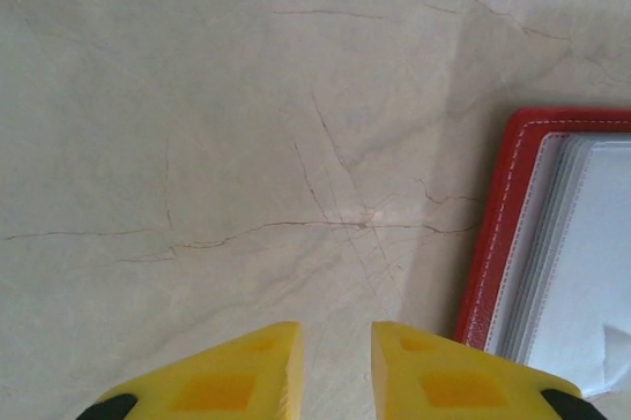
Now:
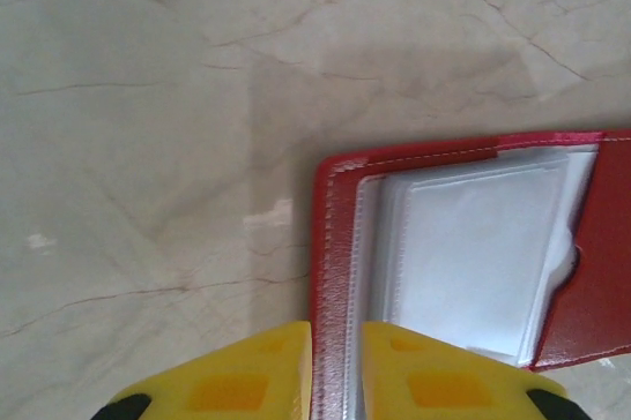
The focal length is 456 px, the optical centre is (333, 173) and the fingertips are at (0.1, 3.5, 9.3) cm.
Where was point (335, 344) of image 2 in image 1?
[488, 300]
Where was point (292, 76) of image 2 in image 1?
[498, 27]
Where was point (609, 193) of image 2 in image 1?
out of view
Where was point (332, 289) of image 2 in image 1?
[498, 242]
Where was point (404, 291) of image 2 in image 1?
[565, 253]
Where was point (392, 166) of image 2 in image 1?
[572, 127]
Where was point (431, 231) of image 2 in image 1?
[600, 195]
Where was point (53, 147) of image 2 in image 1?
[289, 68]
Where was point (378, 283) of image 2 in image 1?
[540, 242]
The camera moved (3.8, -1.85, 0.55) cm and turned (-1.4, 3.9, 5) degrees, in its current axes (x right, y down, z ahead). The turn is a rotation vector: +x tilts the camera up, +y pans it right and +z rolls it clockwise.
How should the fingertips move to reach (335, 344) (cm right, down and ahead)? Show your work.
Match in image 1: (488, 300)
Lens distortion: small
Corrected for the turn = (488, 300) rotated by (1.4, -3.9, -5) degrees = (463, 273)
Parallax in x = 463 - 335 = 128 px
Pixels from centre = 463 - 333 = 130 px
Depth = (focal length * move right - pixels from centre * move ahead) / parallax = (456 * 3.8 - 130 * 0.55) / 128 = (1732.8 - 71.5) / 128 = 1661.3 / 128 = 13.0 cm
Right of the camera = (x - centre x) * depth / focal length = (335 - 333) * 13.0 / 456 = 0.1 cm
Down from the camera = (y - centre y) * depth / focal length = (344 - 173) * 13.0 / 456 = 4.9 cm
Offset = (right, down, depth) - fingertips = (0.1, 4.9, 13.0) - (0.1, 3.5, 9.3) = (0.0, 1.4, 3.7) cm
Is that point where the fingertips would close? no
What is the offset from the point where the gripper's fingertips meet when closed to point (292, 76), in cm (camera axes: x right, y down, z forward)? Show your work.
Match in image 1: (498, 27)
Lens distortion: small
Corrected for the turn = (498, 27) rotated by (1.4, -3.9, -5) degrees = (451, 5)
Parallax in x = 451 - 292 = 159 px
Pixels from centre = 451 - 333 = 118 px
Depth = (focal length * move right - pixels from centre * move ahead) / parallax = (456 * 3.8 - 118 * 0.55) / 159 = (1732.8 - 64.9) / 159 = 1667.9 / 159 = 10.5 cm
Right of the camera = (x - centre x) * depth / focal length = (292 - 333) * 10.5 / 456 = -0.9 cm
Down from the camera = (y - centre y) * depth / focal length = (76 - 173) * 10.5 / 456 = -2.2 cm
Offset = (right, down, depth) - fingertips = (-0.9, -2.2, 10.5) - (0.1, 3.5, 9.3) = (-1.0, -5.7, 1.2) cm
Is that point where the fingertips would close? no
